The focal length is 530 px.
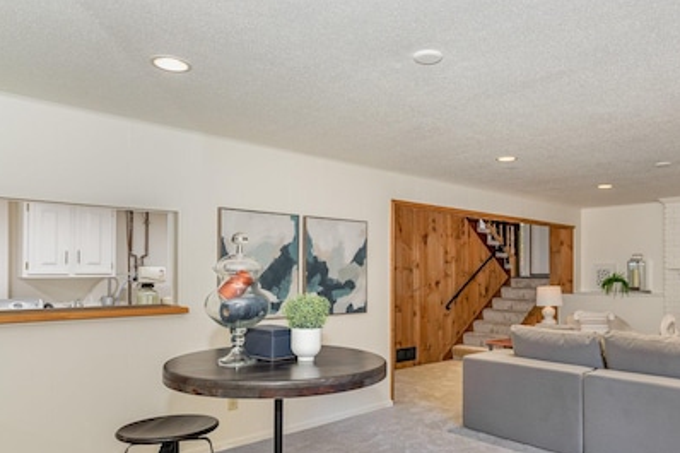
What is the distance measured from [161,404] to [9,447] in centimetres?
84

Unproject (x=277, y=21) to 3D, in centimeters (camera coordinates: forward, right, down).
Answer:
(212, -22, -77)

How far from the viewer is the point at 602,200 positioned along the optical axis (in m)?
6.88

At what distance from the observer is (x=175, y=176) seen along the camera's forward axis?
3801mm

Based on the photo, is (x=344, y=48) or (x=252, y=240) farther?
(x=252, y=240)

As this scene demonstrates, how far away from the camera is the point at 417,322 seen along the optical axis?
7.28 metres

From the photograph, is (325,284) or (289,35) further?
(325,284)

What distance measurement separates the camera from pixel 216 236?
3955 millimetres

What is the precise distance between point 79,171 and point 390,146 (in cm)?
205

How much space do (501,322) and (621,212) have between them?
238 centimetres

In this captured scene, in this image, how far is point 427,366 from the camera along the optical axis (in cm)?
704

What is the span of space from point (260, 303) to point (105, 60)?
1438 millimetres

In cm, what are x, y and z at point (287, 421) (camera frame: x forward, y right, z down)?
(418, -40, 155)

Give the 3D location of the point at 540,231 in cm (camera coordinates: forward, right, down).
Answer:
(902, 354, 10)

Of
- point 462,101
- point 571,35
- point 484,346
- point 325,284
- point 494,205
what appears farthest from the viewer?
point 484,346

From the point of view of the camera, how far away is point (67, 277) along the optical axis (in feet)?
14.5

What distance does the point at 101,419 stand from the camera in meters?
3.38

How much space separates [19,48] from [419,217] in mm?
5588

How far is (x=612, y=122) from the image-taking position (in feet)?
10.7

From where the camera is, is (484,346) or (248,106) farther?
(484,346)

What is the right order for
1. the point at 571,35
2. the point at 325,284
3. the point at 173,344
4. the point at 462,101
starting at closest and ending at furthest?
the point at 571,35 → the point at 462,101 → the point at 173,344 → the point at 325,284

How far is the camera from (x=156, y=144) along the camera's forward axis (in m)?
3.73

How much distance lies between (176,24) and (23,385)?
2239 mm
